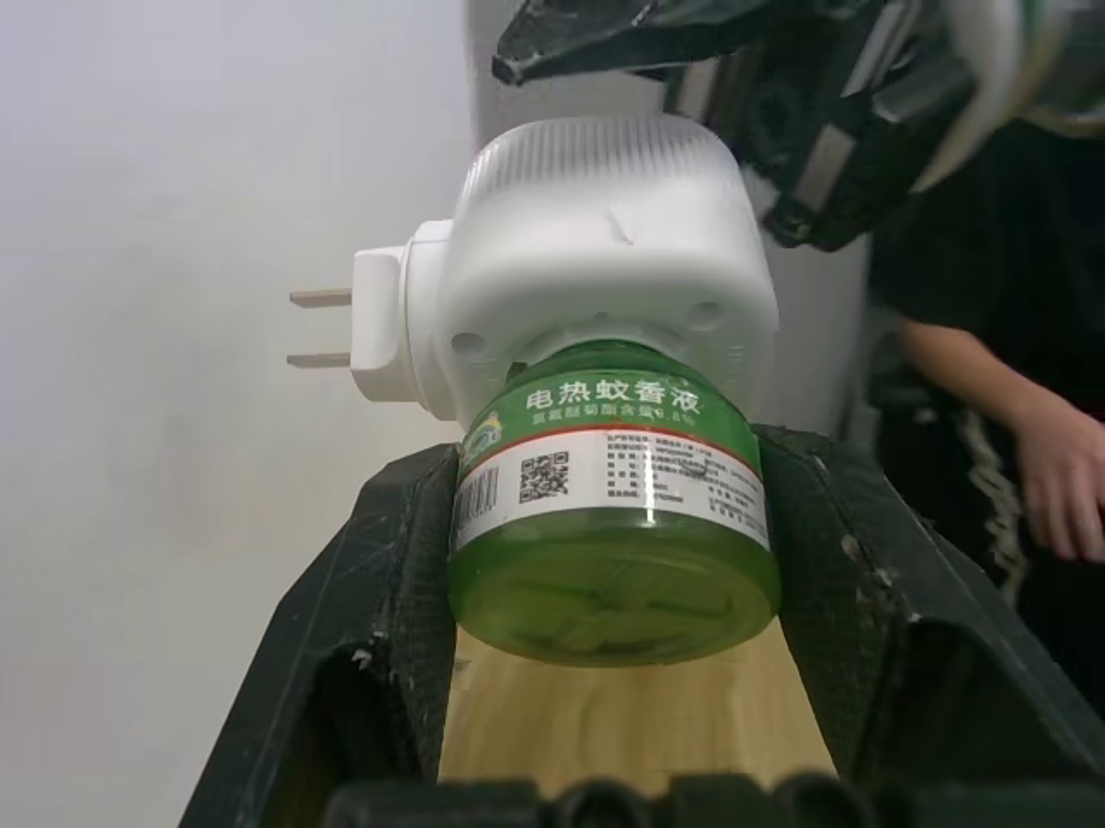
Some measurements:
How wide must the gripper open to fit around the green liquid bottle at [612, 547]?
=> 3.6cm
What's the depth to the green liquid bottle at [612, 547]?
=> 7.1cm
